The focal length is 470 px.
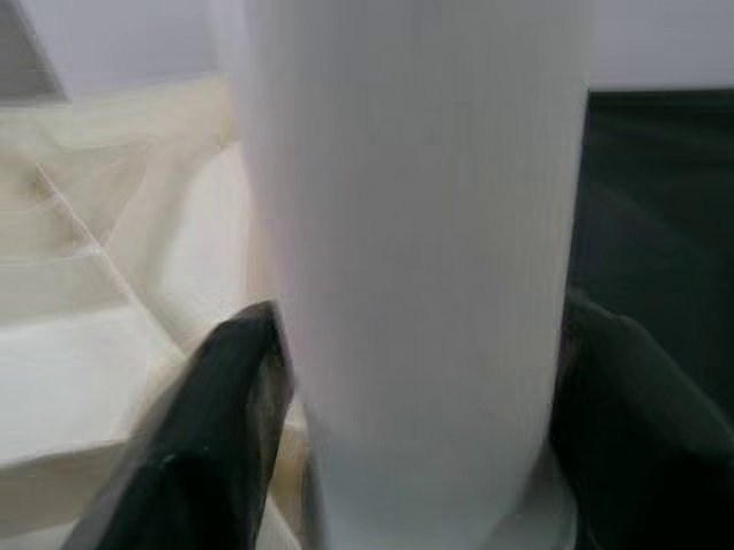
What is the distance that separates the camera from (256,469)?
2.52 inches

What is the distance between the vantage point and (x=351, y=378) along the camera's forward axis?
0.198 feet

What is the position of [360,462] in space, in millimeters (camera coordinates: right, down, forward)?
(-1, 26, 66)

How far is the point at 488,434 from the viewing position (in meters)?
0.062

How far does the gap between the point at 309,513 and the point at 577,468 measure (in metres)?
0.042

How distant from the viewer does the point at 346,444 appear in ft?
0.215

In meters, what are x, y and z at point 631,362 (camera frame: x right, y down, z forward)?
(0.035, 0.011, 0.061)

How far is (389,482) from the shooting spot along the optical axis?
0.215 ft

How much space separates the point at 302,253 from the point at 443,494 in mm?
39

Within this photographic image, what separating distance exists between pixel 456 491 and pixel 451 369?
20 millimetres

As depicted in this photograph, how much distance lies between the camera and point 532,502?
0.068 meters

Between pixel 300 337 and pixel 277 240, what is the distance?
0.54 inches

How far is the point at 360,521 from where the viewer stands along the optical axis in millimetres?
70

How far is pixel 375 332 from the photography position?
5.7cm

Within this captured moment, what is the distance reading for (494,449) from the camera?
0.206ft

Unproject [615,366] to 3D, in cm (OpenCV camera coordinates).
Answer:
(3.3, 1.2, 6.1)

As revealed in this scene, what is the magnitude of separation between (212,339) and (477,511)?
1.80 inches
